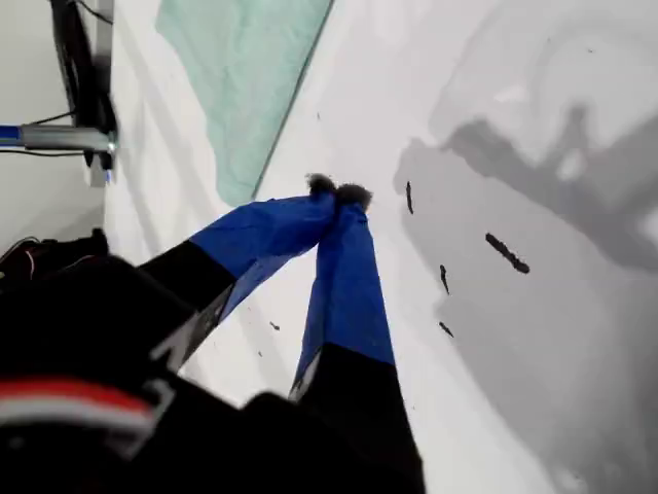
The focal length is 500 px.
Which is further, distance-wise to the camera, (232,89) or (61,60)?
(61,60)

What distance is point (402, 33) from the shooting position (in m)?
0.190

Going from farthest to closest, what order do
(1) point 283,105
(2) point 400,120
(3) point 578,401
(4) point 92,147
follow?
(4) point 92,147 > (1) point 283,105 > (2) point 400,120 > (3) point 578,401

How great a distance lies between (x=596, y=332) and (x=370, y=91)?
0.408 ft

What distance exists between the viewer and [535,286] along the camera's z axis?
15.7cm

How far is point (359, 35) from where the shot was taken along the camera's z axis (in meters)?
0.210

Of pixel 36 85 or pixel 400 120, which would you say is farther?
pixel 36 85

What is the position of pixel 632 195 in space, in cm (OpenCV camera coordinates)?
(7.9, -1.3, 13.0)

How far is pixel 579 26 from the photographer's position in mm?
136

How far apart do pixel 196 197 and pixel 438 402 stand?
0.268 meters

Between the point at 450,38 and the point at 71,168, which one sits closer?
the point at 450,38

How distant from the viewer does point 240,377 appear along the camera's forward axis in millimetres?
391

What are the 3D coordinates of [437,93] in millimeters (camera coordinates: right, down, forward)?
(40, -55, 179)

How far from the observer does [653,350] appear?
0.431 feet

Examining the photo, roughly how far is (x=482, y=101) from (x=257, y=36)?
138 millimetres

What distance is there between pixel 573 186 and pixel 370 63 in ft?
0.328

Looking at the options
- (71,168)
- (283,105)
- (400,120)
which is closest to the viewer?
(400,120)

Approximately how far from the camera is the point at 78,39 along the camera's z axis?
0.564m

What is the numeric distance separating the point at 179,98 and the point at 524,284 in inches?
12.87

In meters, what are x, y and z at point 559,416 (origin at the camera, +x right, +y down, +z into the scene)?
(0.072, 0.052, 0.157)

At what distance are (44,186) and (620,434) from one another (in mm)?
1012

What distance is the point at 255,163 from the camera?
0.292 meters

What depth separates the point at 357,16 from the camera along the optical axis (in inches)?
8.25
